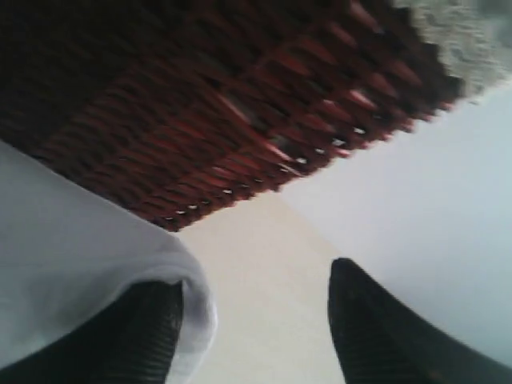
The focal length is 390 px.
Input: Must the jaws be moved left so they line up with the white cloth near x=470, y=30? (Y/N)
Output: N
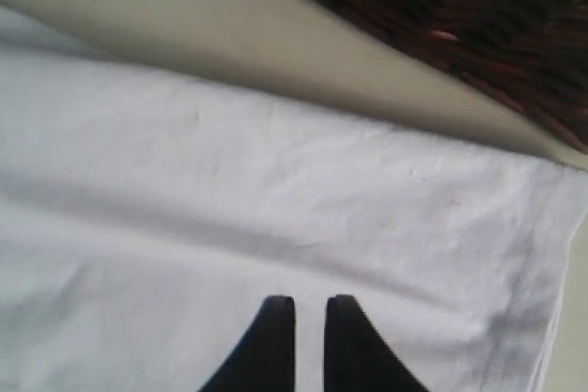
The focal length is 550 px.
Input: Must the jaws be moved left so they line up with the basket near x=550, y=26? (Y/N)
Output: N
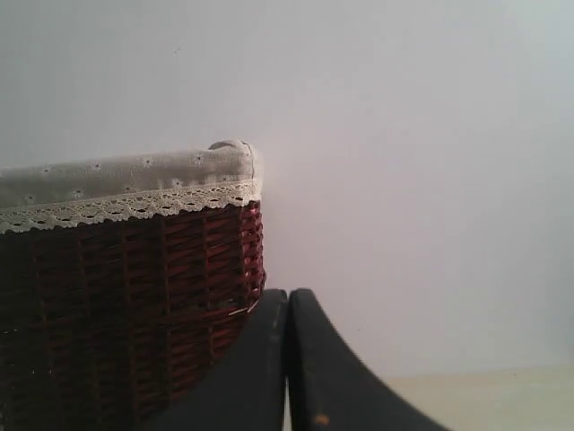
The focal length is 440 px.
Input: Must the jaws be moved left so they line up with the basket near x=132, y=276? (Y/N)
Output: Y
